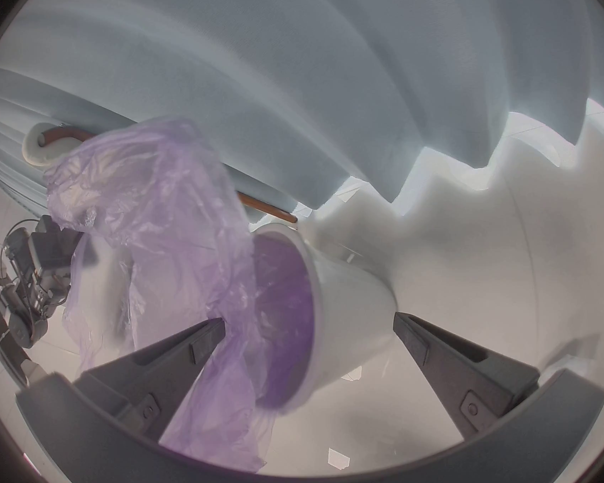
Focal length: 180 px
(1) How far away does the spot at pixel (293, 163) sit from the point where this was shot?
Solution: 15.0 inches
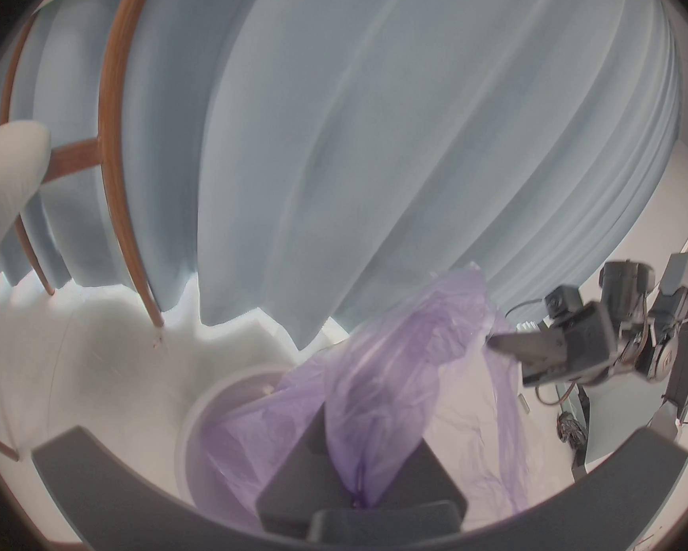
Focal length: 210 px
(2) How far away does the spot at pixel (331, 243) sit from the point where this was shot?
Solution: 12.6 inches
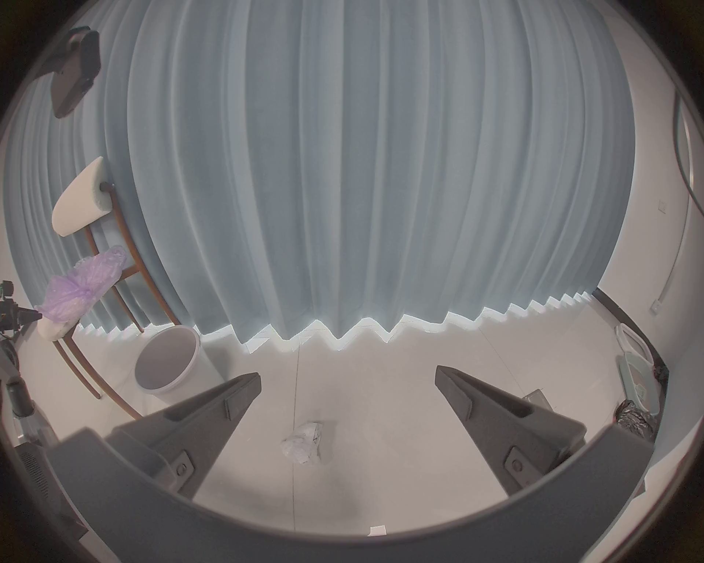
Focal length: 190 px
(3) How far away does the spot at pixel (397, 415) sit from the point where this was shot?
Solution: 19.0 inches
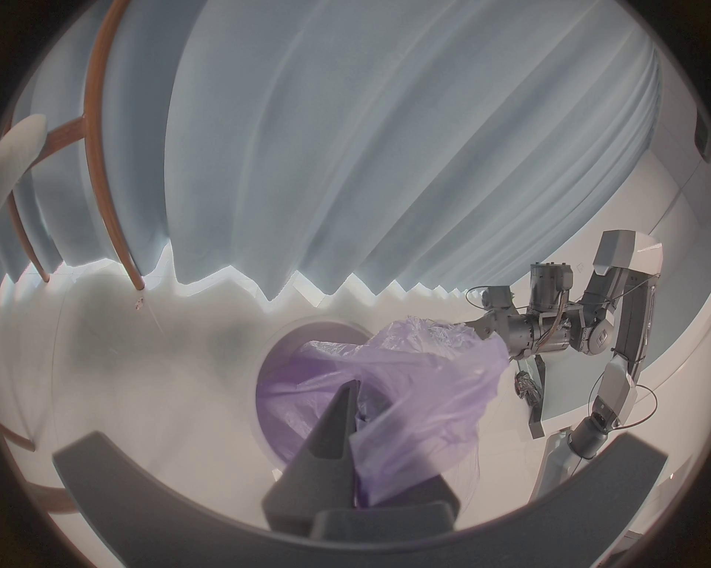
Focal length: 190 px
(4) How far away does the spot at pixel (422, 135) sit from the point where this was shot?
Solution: 10.9 inches
